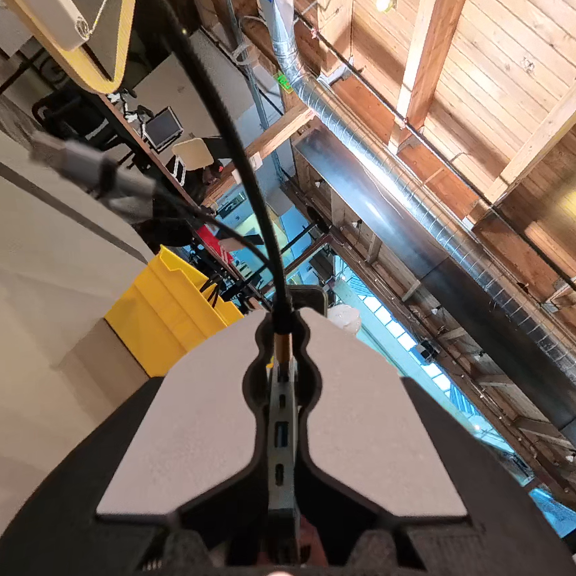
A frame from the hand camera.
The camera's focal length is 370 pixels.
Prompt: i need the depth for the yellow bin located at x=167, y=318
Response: 38.3 cm

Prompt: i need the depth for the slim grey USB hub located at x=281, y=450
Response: 12.0 cm

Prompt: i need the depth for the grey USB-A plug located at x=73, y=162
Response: 15.9 cm

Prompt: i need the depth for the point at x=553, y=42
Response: 286.2 cm

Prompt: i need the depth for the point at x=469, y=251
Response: 397.7 cm

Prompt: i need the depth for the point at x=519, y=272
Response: 425.9 cm

